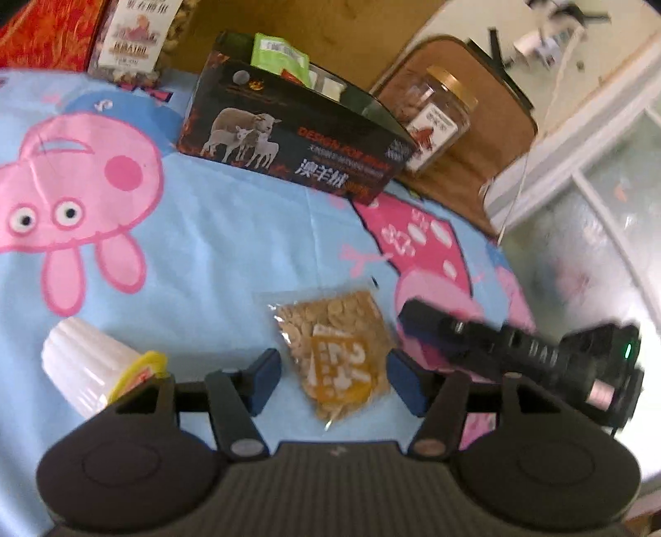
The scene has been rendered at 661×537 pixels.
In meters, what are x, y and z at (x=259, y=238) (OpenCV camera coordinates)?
(-0.052, -0.030, 0.198)

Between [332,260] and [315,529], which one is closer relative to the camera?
[315,529]

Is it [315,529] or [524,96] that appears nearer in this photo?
[315,529]

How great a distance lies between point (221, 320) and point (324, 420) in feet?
0.255

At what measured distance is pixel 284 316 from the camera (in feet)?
0.571

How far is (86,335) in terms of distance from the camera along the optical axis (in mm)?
101

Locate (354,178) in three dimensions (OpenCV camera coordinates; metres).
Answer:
(0.015, -0.098, 0.274)

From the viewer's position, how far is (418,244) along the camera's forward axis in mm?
329

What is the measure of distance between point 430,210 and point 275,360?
1.162 feet

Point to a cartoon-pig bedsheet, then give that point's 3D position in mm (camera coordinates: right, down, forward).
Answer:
(198,248), at (-81, -21, 166)

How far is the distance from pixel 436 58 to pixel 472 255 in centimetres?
31.3

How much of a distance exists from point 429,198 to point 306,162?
253 mm

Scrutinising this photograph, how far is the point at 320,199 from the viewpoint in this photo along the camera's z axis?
267 millimetres

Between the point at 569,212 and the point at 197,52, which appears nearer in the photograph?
the point at 197,52

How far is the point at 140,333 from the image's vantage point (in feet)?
0.399

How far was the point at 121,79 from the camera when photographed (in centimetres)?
19.2

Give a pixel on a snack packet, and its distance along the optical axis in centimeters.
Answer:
(335, 355), 17.5 centimeters

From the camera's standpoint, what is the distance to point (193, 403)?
0.275ft

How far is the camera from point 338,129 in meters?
0.223
